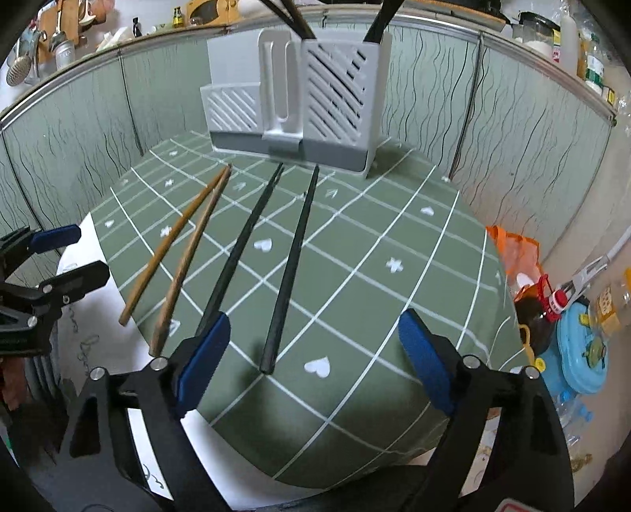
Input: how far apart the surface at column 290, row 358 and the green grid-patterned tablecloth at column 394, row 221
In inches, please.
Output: 6.4 inches
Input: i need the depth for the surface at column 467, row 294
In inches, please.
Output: 6.6 inches
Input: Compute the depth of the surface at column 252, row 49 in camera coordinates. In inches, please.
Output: 8.3 inches
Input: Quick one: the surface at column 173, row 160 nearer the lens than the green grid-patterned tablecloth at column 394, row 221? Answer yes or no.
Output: no
